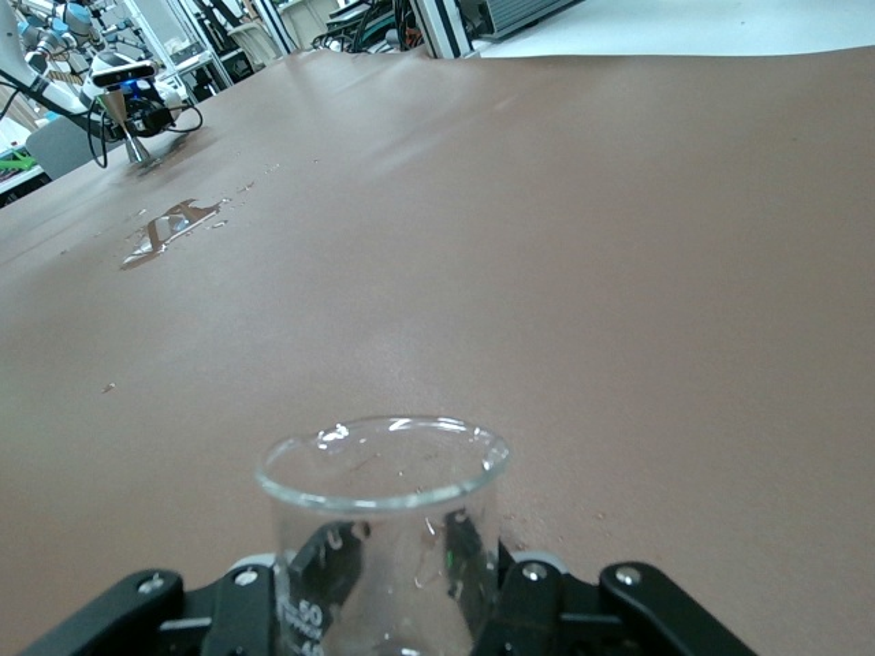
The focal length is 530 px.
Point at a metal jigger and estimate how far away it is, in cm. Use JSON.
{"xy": [114, 99], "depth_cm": 93.6}
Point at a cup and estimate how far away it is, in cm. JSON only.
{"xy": [365, 540], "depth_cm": 11.3}
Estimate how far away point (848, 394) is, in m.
0.153
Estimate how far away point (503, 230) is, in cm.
30.1
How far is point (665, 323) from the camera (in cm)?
20.1
